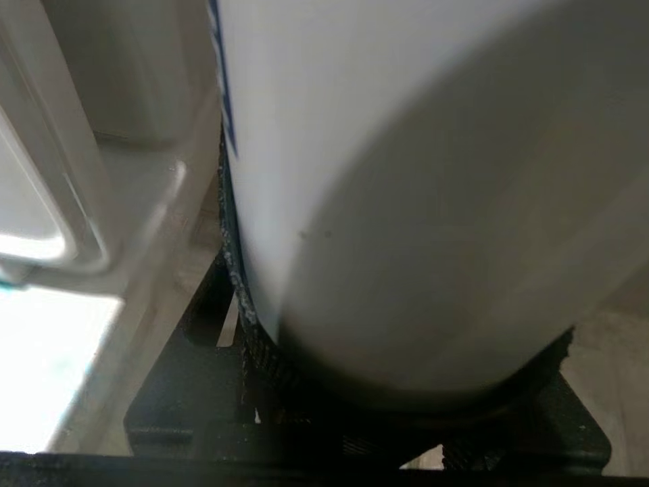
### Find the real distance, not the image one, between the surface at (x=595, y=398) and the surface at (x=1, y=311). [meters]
Roughly 0.720 meters

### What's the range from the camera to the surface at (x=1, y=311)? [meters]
Roughly 0.213 meters

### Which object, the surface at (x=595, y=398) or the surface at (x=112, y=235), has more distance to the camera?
The surface at (x=595, y=398)

